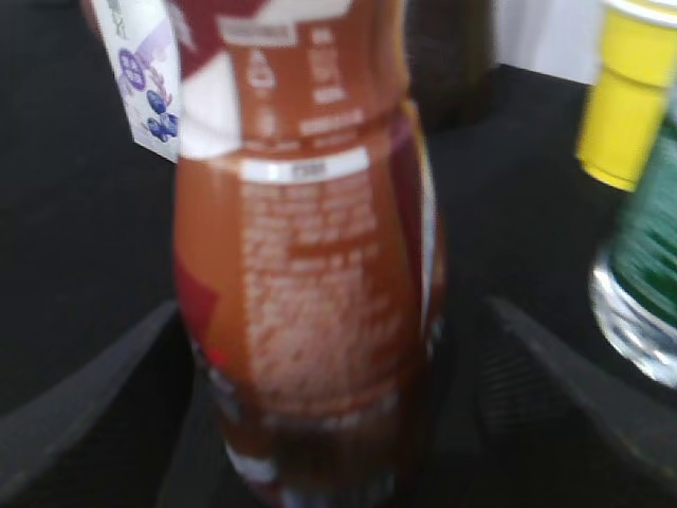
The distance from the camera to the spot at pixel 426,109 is 0.26 m.
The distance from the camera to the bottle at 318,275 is 0.08 m.
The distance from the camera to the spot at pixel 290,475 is 0.11 m.
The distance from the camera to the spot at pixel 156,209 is 0.23 m.
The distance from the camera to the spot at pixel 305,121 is 0.07 m.
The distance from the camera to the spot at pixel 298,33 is 0.07 m.
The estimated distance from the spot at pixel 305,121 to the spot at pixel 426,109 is 0.20 m.
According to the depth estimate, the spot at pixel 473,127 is 0.26 m from the camera.
